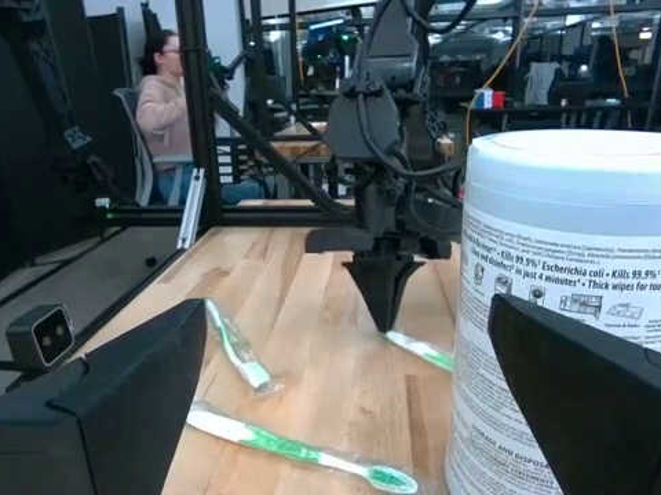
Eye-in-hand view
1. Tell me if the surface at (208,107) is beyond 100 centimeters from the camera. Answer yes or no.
no
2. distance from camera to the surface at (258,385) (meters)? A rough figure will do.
approximately 0.38 meters
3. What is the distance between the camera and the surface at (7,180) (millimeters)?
approximately 2681 millimeters
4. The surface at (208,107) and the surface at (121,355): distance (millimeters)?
approximately 737 millimeters
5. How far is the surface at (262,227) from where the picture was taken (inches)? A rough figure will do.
approximately 31 inches
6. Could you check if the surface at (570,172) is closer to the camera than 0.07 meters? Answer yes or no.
no
